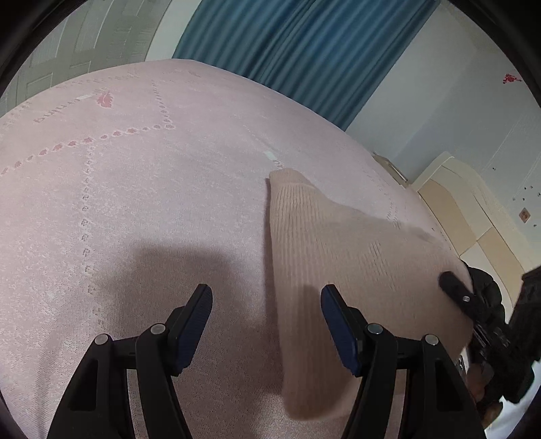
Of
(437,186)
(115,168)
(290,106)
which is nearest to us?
(115,168)

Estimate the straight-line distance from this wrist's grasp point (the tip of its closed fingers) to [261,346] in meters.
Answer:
0.058

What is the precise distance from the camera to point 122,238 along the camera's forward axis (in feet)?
0.493

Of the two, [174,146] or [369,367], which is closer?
[369,367]

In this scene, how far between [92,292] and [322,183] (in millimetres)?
433

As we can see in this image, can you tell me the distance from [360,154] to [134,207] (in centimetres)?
116.4

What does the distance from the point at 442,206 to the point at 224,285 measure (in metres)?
1.878

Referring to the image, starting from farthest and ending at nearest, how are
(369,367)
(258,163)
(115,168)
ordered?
(258,163) > (115,168) > (369,367)

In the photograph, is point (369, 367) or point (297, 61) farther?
point (297, 61)

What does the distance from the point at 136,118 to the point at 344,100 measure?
2037 mm

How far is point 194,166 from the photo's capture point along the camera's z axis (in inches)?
10.16

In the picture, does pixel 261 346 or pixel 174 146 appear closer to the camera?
pixel 261 346

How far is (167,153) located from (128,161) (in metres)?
0.059

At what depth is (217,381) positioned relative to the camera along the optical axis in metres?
0.115

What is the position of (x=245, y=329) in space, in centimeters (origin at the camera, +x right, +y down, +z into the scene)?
(-1.7, 7.5, 15.4)

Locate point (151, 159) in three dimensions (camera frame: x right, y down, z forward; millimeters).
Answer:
(-149, -98, 228)

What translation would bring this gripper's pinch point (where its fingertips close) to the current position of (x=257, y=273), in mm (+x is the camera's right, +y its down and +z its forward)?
(-8, 2, 67)

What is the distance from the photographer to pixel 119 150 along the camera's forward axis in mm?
210

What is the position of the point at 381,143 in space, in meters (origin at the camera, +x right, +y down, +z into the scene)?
(1.307, -1.050, 1.940)

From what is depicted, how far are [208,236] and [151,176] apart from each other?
10.7 cm

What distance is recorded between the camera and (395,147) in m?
1.949

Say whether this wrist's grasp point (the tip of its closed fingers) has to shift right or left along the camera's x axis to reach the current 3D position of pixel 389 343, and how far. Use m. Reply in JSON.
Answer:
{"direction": "right", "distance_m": 0.047}

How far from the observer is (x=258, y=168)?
1.092ft

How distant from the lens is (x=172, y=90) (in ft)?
1.388

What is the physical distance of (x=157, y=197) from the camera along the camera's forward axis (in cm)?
19.7

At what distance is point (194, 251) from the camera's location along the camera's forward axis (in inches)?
7.05

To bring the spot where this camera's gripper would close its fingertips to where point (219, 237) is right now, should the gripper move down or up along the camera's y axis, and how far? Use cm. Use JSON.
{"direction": "up", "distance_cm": 3.3}
